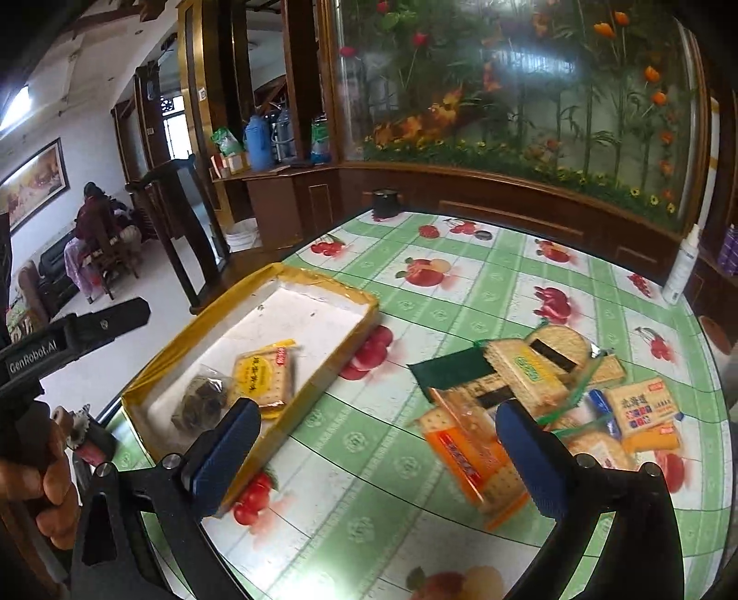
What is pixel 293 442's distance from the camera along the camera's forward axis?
234mm

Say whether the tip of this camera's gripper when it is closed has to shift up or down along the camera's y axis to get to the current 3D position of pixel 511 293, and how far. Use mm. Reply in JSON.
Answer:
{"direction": "up", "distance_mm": 71}

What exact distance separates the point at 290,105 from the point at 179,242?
2.549 meters

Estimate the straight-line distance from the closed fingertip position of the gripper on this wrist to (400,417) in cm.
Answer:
13.5

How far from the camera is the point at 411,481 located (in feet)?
0.665

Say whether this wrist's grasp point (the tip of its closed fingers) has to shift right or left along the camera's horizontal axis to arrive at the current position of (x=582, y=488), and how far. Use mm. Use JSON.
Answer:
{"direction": "right", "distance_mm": 54}

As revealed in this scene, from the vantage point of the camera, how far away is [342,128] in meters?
1.221

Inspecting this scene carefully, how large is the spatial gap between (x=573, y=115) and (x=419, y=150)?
736 mm

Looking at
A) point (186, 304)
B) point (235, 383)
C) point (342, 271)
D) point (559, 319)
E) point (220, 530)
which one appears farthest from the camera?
point (186, 304)

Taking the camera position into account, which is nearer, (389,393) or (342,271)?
(389,393)

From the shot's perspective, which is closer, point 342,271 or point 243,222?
point 342,271

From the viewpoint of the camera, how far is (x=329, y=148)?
1303 mm

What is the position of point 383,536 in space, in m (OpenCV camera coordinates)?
(0.006, 0.165, 0.168)

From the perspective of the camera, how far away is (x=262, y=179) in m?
1.398

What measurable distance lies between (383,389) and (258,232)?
1.736 meters

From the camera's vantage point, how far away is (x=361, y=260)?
471 millimetres

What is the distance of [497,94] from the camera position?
822 millimetres

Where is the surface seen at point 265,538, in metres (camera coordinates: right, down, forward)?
(-0.089, 0.177, 0.163)

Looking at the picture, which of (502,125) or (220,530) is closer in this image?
(220,530)

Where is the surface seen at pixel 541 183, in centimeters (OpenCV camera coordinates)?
(69.8, -56.5, 95.2)

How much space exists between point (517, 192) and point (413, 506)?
1201 mm

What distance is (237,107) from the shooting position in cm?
147.9

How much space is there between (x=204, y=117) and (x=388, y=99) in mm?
1373

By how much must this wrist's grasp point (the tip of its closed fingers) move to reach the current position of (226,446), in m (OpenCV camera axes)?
(-0.049, 0.004, -0.054)

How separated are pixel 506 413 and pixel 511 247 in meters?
0.476

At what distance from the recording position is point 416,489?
19.7 centimetres

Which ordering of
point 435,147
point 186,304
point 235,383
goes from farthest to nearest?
point 186,304, point 435,147, point 235,383
